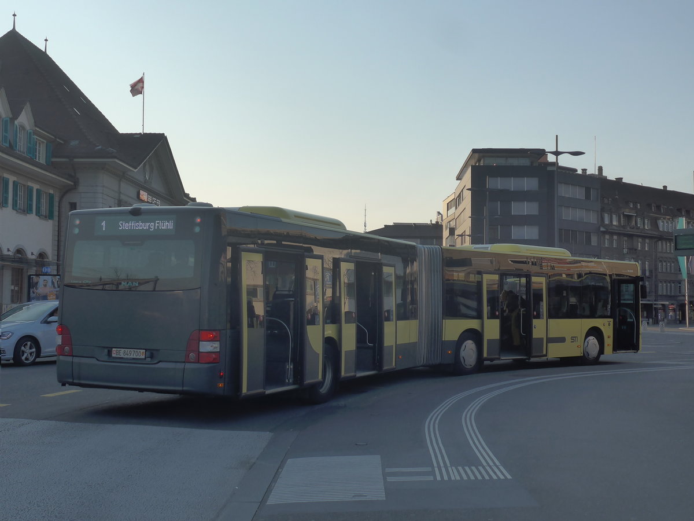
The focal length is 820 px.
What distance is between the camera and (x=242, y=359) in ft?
34.4

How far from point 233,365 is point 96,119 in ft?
145

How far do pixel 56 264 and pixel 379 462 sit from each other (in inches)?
1437

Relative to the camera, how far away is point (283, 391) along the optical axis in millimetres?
11562

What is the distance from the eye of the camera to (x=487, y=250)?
1892cm

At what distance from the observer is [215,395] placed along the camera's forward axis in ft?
33.6

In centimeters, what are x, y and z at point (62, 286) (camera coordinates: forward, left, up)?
(1118, 390, -36)

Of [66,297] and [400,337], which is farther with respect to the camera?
[400,337]

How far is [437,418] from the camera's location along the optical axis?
36.1 ft

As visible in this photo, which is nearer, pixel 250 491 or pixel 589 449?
pixel 250 491

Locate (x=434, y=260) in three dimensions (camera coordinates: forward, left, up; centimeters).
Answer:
(1739, -186, 1)

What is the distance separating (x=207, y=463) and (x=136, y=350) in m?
3.23

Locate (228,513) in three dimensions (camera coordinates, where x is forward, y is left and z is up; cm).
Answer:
(592, 86, -183)

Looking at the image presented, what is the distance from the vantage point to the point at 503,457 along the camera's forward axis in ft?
26.5

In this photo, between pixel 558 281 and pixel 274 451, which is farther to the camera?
pixel 558 281

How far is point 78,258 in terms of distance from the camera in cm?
1116

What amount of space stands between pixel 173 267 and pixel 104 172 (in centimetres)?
3522

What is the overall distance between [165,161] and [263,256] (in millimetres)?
43074

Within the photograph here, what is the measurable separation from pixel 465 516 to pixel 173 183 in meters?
50.4

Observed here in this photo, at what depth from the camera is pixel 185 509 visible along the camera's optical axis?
6027mm

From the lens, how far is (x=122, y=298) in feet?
35.2

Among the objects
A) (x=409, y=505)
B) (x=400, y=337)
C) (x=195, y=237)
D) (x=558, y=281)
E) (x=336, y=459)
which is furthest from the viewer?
(x=558, y=281)

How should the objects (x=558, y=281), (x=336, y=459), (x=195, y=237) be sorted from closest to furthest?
(x=336, y=459), (x=195, y=237), (x=558, y=281)
